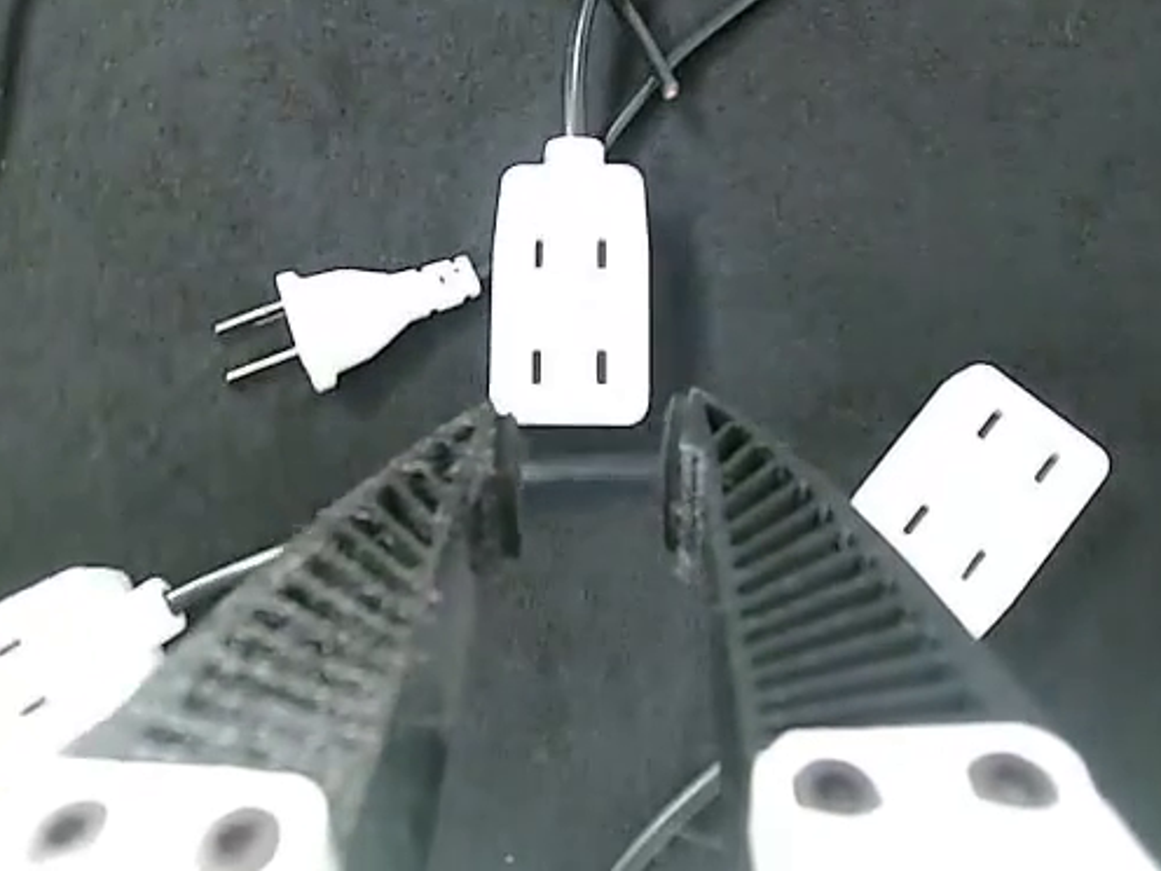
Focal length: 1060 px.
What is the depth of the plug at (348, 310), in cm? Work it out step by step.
Real size ≈ 2.0 cm
Edges: (344, 269), (354, 367)
Size in pixels = sqrt((354 - 344)^2 + (367 - 269)^2) = 99 px
Depth = focal length * real size / size in pixels = 1060 * 2.0 / 99 = 21.4 cm
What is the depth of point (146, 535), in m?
0.210
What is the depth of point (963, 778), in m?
0.076
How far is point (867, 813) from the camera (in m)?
0.073
